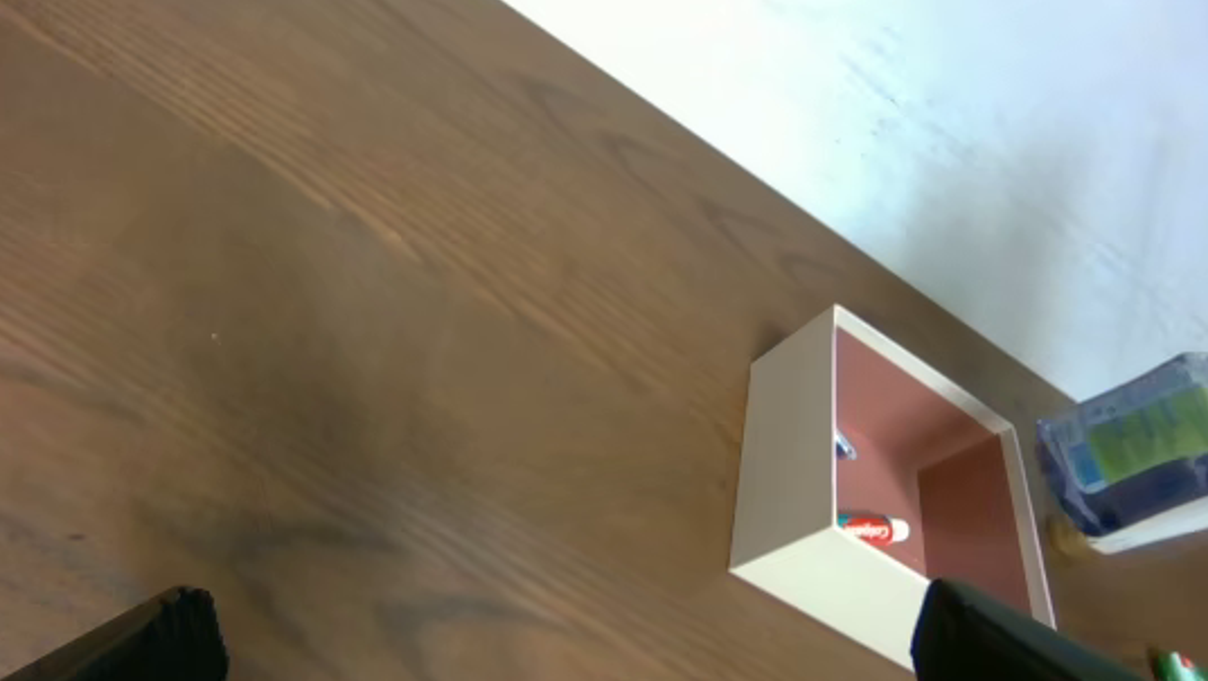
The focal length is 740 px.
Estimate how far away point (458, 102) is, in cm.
58.0
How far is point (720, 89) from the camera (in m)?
0.696
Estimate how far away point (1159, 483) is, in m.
0.401
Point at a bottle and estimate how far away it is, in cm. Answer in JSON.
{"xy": [1159, 447], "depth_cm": 39.7}
